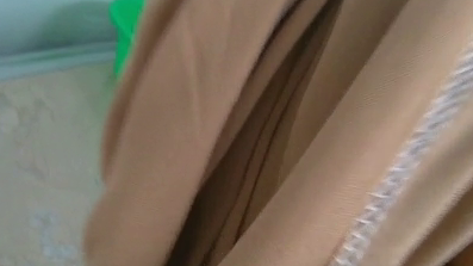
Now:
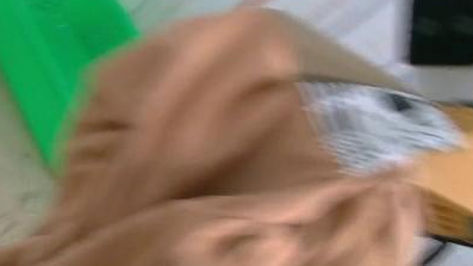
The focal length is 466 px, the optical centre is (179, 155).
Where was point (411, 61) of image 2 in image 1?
out of view
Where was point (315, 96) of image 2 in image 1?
moved
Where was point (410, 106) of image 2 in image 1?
out of view
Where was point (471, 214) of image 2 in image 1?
out of view
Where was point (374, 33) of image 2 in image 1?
out of view
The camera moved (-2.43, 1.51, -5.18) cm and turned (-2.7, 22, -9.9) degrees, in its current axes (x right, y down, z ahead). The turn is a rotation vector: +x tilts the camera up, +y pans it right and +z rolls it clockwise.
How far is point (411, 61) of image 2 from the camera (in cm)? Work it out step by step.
Same point in image 1: out of view, so can't triangulate
Depth ≈ 23.9 cm
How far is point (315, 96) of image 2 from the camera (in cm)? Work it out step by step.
Same point in image 1: it moved, so can't triangulate
Depth ≈ 15.9 cm
